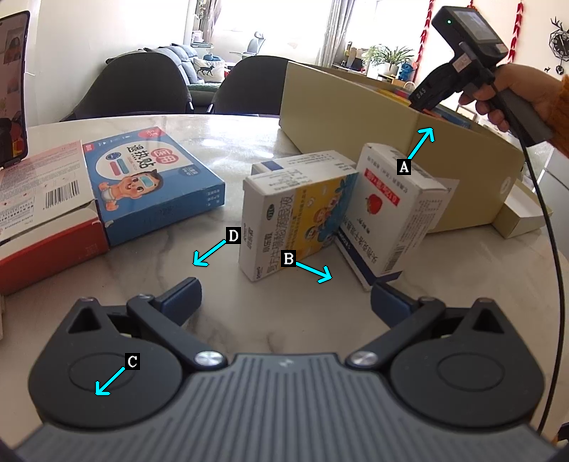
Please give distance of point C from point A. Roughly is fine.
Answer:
It comes to 0.21 metres.
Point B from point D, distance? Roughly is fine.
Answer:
0.09 metres
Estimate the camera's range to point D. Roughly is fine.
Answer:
I'd say 0.17 metres.
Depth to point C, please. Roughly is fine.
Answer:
Depth: 0.04 metres.
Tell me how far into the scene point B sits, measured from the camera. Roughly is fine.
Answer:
Its depth is about 0.18 metres.
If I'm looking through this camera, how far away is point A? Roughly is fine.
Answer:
0.16 metres from the camera.
